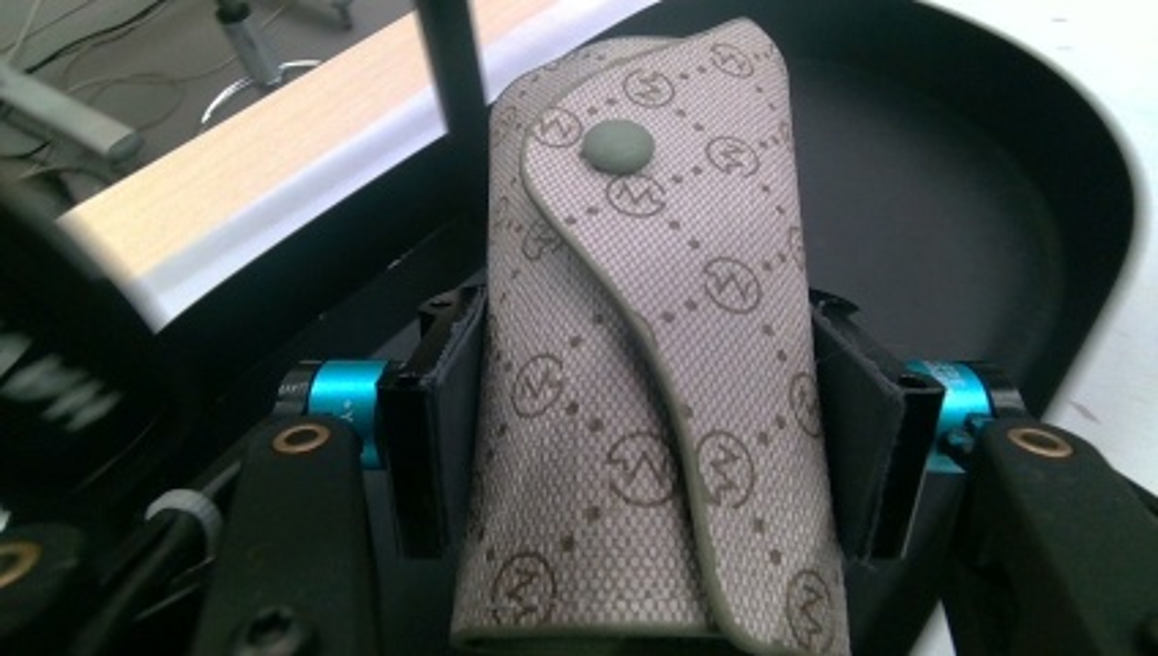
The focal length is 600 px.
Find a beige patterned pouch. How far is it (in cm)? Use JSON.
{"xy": [643, 370], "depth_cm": 8.2}
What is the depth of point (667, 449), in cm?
7.7
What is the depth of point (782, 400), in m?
0.083
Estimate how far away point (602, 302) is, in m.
0.087
